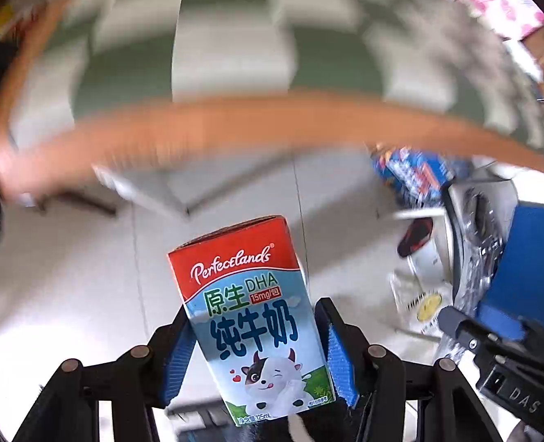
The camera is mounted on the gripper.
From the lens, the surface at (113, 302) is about 744 mm away.
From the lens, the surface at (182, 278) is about 95 mm away.
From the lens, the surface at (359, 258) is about 897 mm away.
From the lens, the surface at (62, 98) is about 117 mm away.
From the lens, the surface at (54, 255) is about 724 mm away.
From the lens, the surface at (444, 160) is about 636 mm away.
